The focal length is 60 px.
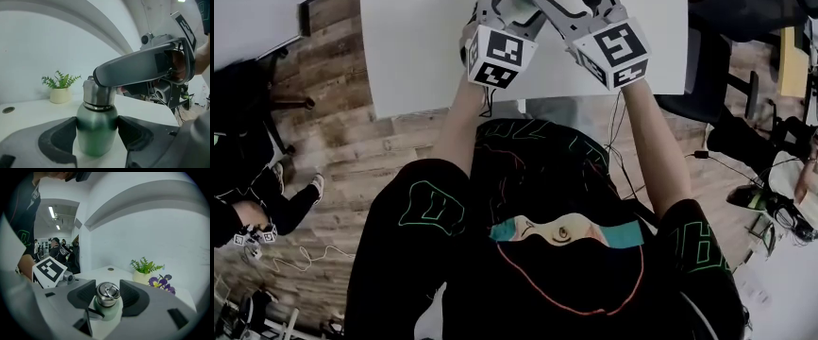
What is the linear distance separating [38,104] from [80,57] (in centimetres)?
42.6

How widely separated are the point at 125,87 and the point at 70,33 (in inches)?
20.85

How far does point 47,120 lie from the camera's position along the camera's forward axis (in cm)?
14.0

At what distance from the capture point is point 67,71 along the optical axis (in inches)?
15.55

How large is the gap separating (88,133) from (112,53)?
0.937 metres

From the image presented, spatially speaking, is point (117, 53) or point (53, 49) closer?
point (53, 49)

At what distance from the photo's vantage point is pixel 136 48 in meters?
1.491

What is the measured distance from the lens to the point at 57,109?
21.2 cm

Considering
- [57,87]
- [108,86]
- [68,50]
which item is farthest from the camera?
[68,50]

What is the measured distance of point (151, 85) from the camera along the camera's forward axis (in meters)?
0.122

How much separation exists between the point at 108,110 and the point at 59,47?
1.551 ft

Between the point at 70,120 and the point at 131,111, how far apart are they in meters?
0.282

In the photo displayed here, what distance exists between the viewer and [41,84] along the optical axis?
0.863ft

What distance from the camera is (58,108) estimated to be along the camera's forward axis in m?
0.223

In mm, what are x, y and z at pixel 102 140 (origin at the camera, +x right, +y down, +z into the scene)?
(-1, 74, 66)

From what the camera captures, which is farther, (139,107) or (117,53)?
(117,53)

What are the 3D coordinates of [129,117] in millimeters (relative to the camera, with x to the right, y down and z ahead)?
(33, 44, 75)

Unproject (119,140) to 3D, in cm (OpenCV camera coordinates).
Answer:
(4.0, 13.7, 12.4)

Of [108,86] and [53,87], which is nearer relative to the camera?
[108,86]

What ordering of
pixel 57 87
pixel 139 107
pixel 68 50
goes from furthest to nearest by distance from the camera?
pixel 68 50 → pixel 139 107 → pixel 57 87

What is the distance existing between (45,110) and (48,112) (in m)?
0.023

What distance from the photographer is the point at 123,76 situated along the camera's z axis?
52mm

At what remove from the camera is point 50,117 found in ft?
0.505
